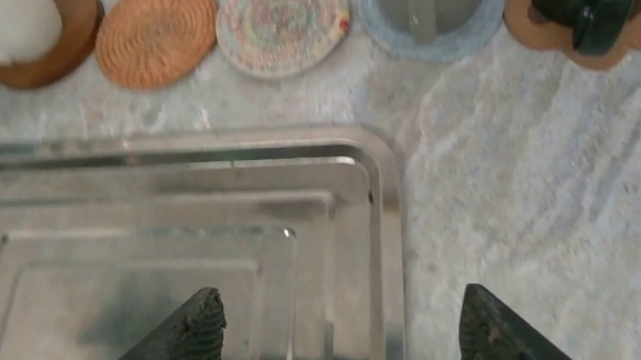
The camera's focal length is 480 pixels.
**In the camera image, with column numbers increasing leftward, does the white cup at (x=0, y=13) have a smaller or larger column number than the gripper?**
larger

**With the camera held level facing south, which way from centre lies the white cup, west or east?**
east

